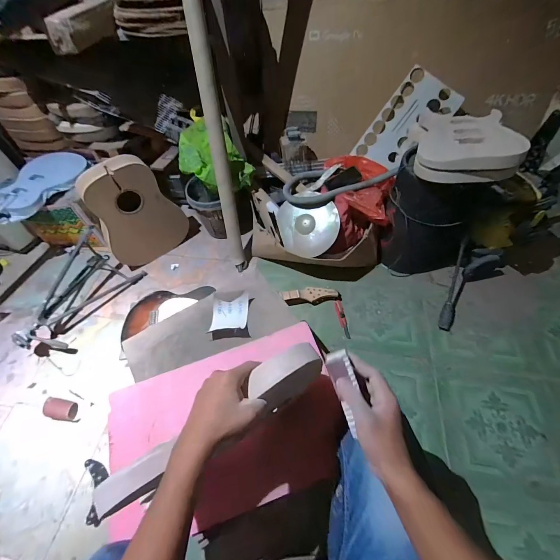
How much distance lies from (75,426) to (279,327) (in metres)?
0.883

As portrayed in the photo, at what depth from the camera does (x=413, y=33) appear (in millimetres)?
1237

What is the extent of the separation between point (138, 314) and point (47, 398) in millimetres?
430

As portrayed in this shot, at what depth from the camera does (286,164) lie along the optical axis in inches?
55.27

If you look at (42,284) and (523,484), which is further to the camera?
(42,284)

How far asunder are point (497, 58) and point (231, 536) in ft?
6.651

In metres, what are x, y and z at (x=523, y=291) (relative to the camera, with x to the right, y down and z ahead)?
(1.142, 0.053, 1.332)

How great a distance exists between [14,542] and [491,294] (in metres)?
2.017

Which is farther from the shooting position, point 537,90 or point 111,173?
point 537,90

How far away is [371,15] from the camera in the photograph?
3.961 feet

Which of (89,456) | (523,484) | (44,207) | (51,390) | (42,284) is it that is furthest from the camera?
(42,284)

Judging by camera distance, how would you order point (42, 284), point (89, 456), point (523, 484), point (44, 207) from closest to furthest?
point (523, 484) < point (89, 456) < point (44, 207) < point (42, 284)

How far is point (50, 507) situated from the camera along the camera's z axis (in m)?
0.908

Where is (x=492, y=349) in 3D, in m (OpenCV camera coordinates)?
(0.837, 0.274, 1.118)

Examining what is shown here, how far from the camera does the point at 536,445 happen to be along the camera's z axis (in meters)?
0.942

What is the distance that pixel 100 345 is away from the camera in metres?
1.227

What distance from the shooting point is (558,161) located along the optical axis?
38.41 inches

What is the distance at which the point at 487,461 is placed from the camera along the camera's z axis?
937 mm

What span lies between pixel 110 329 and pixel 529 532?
5.347ft

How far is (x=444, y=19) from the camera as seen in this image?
116.9 centimetres

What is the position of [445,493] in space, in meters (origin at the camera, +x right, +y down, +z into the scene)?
(0.541, 0.695, 0.927)

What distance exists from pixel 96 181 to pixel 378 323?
4.153 feet

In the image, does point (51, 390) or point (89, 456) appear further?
point (51, 390)
